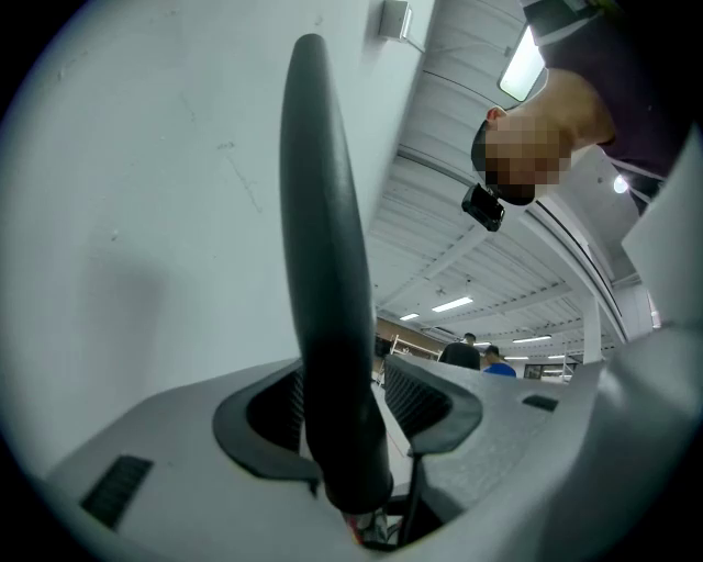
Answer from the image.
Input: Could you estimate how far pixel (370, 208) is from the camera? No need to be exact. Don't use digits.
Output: one hundred twenty centimetres
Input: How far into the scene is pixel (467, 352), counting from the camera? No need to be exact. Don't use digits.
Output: one hundred fifty-three centimetres
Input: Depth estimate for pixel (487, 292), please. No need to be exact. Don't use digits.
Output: two hundred seventy-four centimetres
